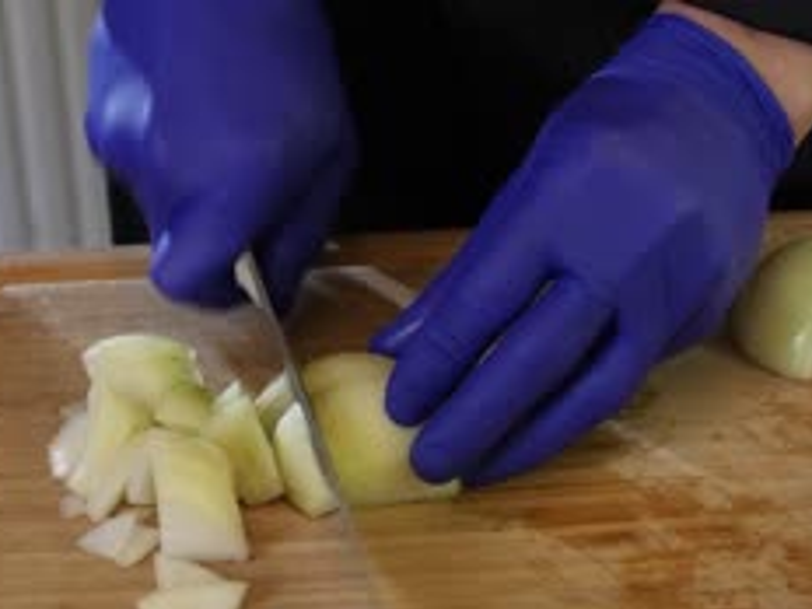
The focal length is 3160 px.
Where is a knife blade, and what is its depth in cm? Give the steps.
Location: (292, 379)
Edge pixels: (243, 253), (358, 540)
Size in pixels = √((358 - 243)² + (540 - 253)²) = 309 px
True size ≈ 10.7 cm
Distance from the camera = focal length × true size / size in pixels = 3160 × 10.7 / 309 = 109.4 cm
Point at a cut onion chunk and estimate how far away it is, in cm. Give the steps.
Location: (197, 498)
Edge pixels: (162, 432), (218, 558)
Size in pixels = √((218 - 162)² + (558 - 432)²) = 138 px
True size ≈ 4.4 cm
Distance from the camera = focal length × true size / size in pixels = 3160 × 4.4 / 138 = 100.8 cm
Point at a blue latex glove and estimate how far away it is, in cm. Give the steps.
Location: (593, 257)
Edge pixels: (421, 474), (747, 64)
Size in pixels = √((747 - 421)² + (474 - 64)²) = 524 px
True size ≈ 16.9 cm
Distance from the camera = focal length × true size / size in pixels = 3160 × 16.9 / 524 = 101.9 cm
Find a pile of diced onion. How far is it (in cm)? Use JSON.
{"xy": [180, 474], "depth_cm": 101.6}
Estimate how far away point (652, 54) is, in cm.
105.7
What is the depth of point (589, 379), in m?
1.027
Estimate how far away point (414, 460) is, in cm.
102.0
